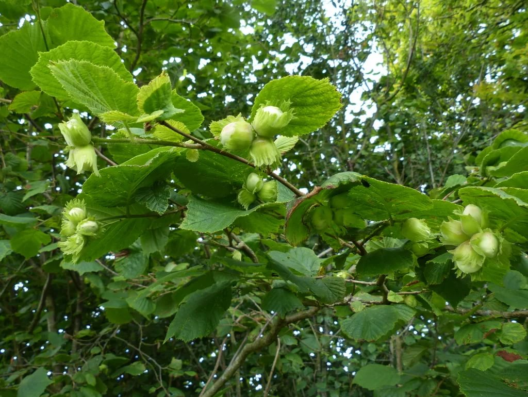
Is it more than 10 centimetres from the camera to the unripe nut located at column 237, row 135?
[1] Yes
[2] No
1
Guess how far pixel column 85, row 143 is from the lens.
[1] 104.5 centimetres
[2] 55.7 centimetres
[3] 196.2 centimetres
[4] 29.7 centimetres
4
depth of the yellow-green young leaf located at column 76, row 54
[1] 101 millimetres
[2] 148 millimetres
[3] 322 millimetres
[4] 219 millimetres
3
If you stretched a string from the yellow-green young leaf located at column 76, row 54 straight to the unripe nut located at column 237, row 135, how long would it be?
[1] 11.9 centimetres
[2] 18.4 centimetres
1
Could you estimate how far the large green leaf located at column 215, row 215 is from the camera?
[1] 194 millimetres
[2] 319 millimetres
2
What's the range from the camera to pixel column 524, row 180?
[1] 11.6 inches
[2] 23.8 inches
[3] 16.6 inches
1
